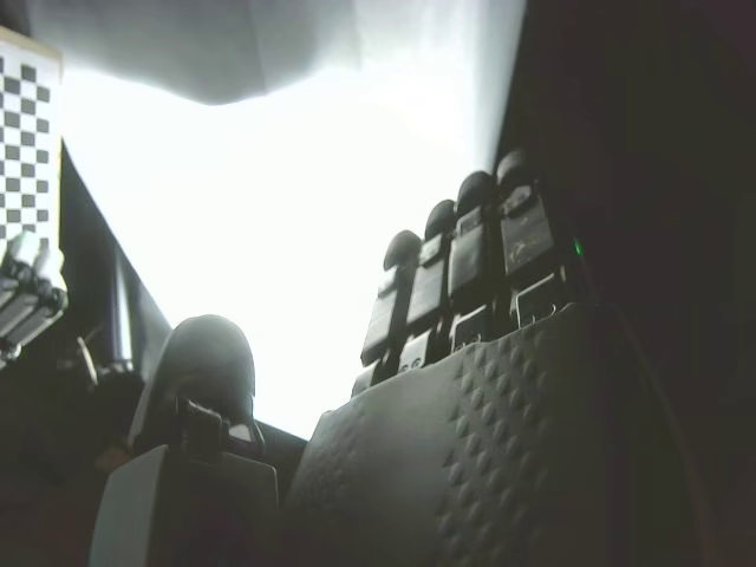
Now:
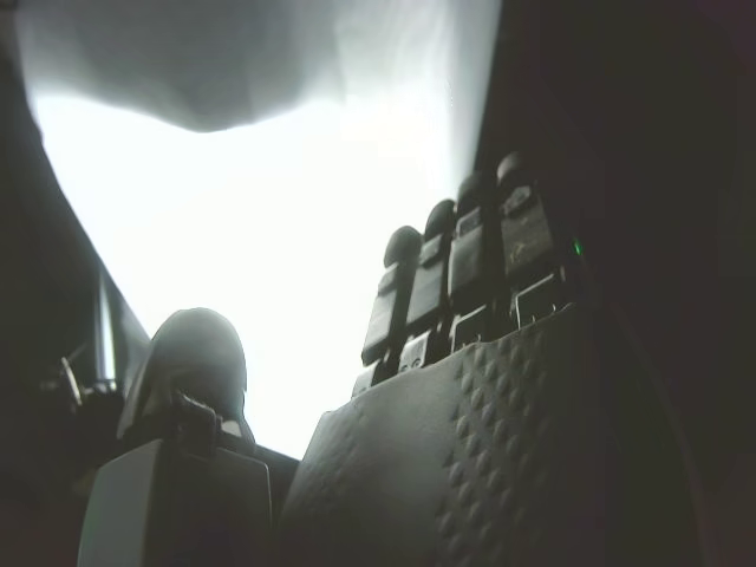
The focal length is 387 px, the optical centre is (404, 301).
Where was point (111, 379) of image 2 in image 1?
[128, 359]
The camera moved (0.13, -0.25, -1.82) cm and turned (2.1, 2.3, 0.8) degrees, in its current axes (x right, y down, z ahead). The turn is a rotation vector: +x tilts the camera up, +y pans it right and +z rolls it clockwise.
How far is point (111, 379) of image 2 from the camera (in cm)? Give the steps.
In image 1: (128, 359)
Lens distortion: small
Without the rotation = (128, 359) rotated by (-2.1, -2.3, -0.8) degrees = (103, 380)
Shift in x = 103 − 111 = -8 px, too small to triangulate
Depth ≈ 68.5 cm
